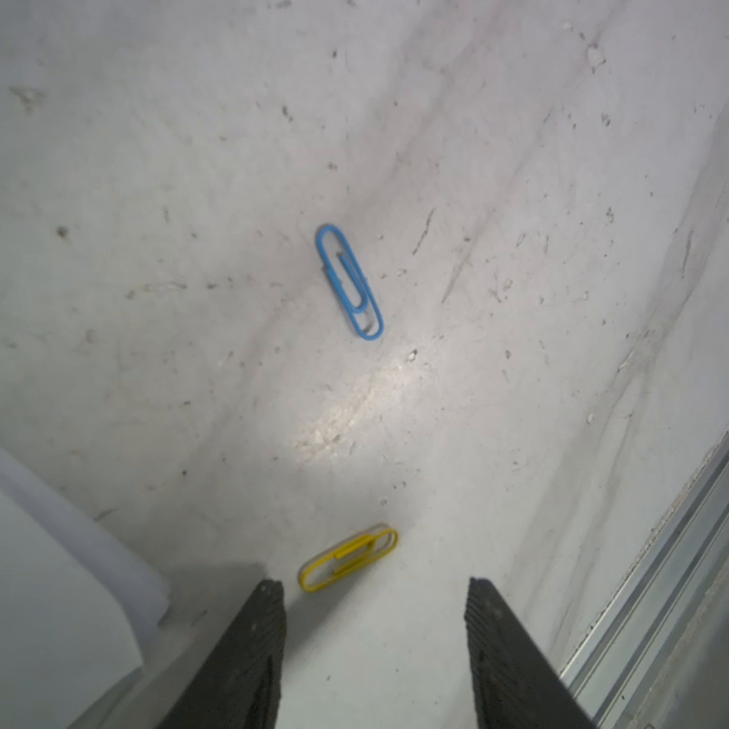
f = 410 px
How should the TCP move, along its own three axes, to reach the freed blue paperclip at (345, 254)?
left: 0.004 metres, then up: 0.067 metres, then forward: 0.035 metres
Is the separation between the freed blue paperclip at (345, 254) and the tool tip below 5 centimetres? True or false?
false
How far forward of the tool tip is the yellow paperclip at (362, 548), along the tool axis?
0.014 metres
